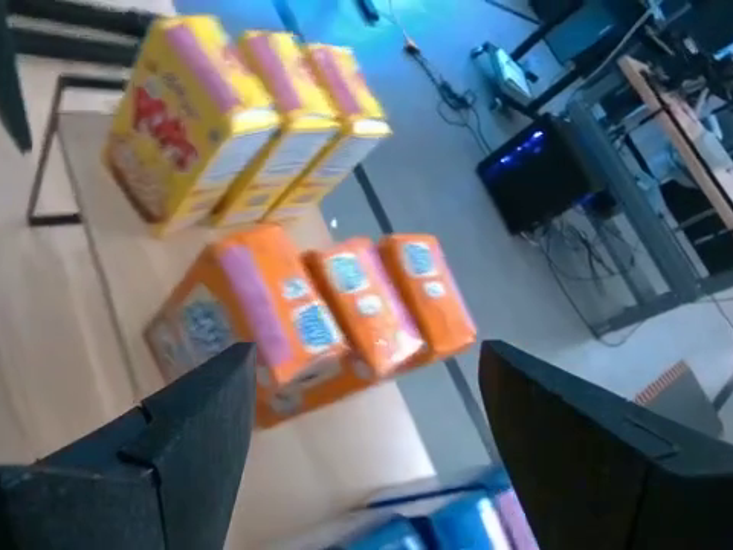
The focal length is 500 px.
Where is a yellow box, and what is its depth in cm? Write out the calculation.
Position in the image: (197, 119)
Opposite edges: (138, 59), (227, 188)
Size in pixels = sqrt((227 - 138)^2 + (188 - 59)^2) = 157 px
Real size ≈ 8.8 cm
Depth = focal length * real size / size in pixels = 500 * 8.8 / 157 = 28.0 cm
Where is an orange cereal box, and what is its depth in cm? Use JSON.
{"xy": [245, 298], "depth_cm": 21.4}
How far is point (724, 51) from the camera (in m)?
2.71
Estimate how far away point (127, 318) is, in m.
0.30
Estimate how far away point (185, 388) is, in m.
0.08
